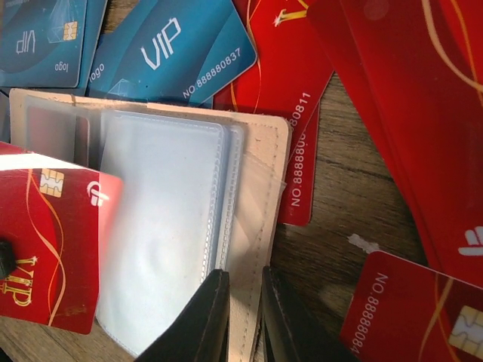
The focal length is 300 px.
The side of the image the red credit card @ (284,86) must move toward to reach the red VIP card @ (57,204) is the left.
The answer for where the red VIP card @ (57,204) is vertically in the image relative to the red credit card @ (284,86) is down.
